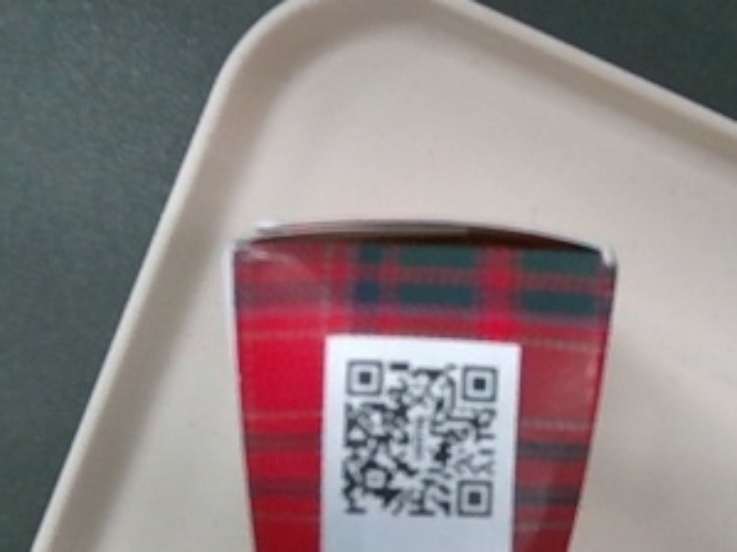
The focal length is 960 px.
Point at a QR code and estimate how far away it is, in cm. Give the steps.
Position in the image: (417, 422)
Opposite edges: (342, 435), (495, 443)
Span in pixels = √((495 − 342)² + (443 − 435)²) = 153 px
Actual span ≈ 1.3 cm
Distance = focal length × actual span / span in pixels = 960 × 1.3 / 153 = 8.2 cm
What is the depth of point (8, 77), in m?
0.188
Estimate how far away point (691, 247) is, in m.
0.207
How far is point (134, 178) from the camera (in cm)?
19.3
